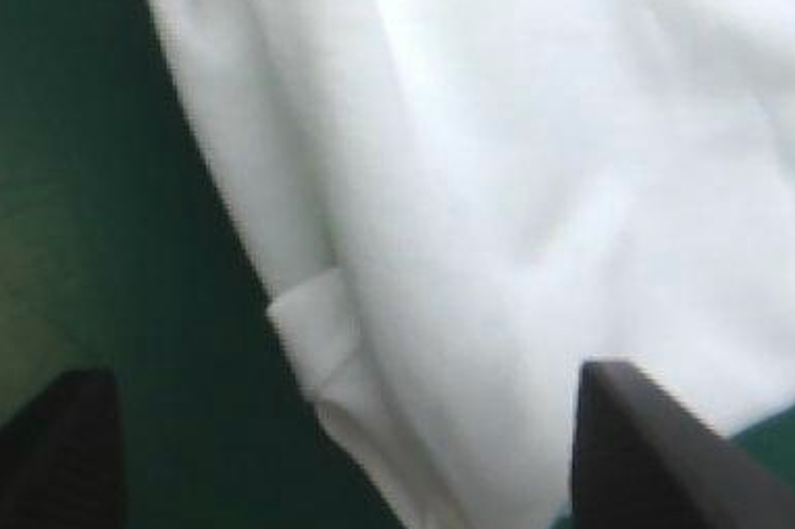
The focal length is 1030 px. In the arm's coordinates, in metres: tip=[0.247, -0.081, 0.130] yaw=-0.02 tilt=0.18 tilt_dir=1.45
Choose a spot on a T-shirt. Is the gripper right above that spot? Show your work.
T-shirt: pixel (590, 36)
Where the gripper would land: (345, 349)
Offset right in the picture ≈ 0.040 m
Offset up in the picture ≈ 0.043 m
Picture right, in the arm's axes = (cos(yaw), sin(yaw)) = (cos(-0.02), sin(-0.02)) = (1.000, -0.020)
Picture up, in the arm's axes = (-sin(yaw), cos(yaw)) = (0.020, 1.000)
Move = offset right · picture right + offset up · picture up = 0.040 · (1.000, -0.020) + 0.043 · (0.020, 1.000) = (0.041, 0.042) m
Goal = tip + move = (0.247, -0.081) + (0.041, 0.042) = (0.288, -0.039) m
Distance to move = √(0.041² + 0.042²) = 0.059 m
Lined up (within 0.02 m)? 0.059 ≥ 0.02, so no
